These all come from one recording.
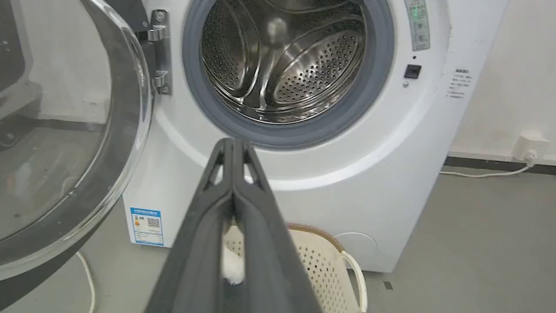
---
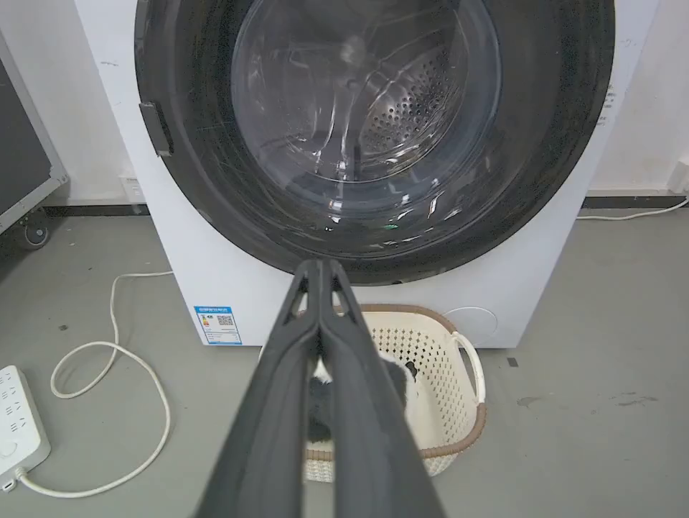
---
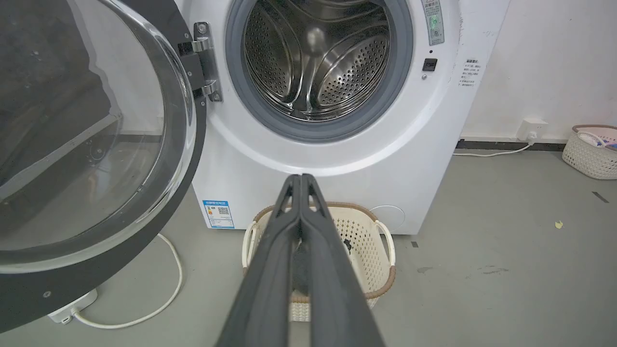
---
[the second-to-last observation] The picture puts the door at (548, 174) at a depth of 15.7 inches.
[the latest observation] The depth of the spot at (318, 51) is 29.6 inches.
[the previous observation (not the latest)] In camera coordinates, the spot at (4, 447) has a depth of 21.3 inches.
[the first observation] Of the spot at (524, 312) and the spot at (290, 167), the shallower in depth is the spot at (290, 167).
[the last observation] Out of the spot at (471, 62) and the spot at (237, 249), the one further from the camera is the spot at (237, 249).
